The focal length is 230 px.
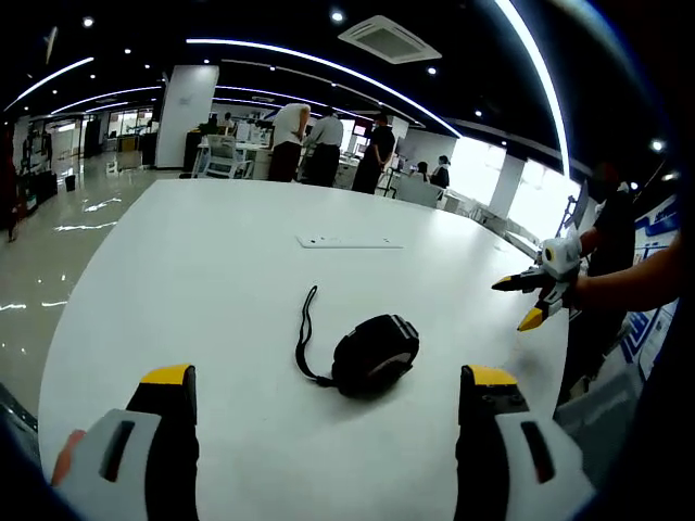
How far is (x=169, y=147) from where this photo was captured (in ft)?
11.478

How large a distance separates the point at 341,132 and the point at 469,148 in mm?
4610

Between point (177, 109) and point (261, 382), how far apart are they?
566.0 cm

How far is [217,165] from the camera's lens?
7.578 ft

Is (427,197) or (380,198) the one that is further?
(427,197)

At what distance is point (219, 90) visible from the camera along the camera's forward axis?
4.366m

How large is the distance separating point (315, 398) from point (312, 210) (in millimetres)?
597

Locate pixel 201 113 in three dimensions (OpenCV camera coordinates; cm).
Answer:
(-302.8, -335.3, 361.3)

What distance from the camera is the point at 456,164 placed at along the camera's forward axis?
17.950 feet

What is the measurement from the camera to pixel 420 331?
331mm

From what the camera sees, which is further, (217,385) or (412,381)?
(412,381)

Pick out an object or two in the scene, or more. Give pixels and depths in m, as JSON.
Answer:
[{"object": "tape measure", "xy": [375, 352], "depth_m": 0.191}]

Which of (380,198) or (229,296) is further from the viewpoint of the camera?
(380,198)

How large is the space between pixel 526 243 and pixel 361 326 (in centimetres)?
322.3

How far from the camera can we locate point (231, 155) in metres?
2.228

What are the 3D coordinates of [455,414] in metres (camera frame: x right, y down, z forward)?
(0.143, 0.182, 0.206)

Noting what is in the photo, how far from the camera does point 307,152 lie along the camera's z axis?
2.847 m

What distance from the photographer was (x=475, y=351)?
1.028ft
